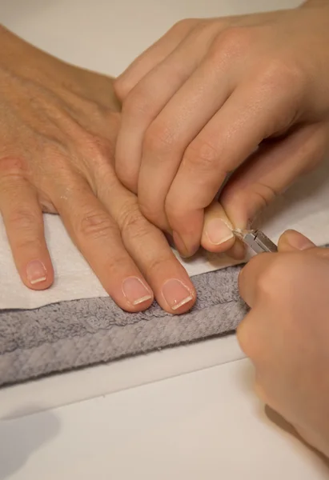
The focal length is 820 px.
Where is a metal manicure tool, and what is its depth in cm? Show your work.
Position in the image: (256, 241)
Endpoints: (234, 230), (277, 250)
Size in the image = √((277 - 234)² + (250 - 230)²) = 47 px
Physical size ≈ 2.5 cm
Depth = focal length × physical size / size in the image = 820 × 2.5 / 47 = 43.6 cm
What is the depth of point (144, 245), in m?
0.46
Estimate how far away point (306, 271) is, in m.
0.37
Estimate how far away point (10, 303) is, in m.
0.42
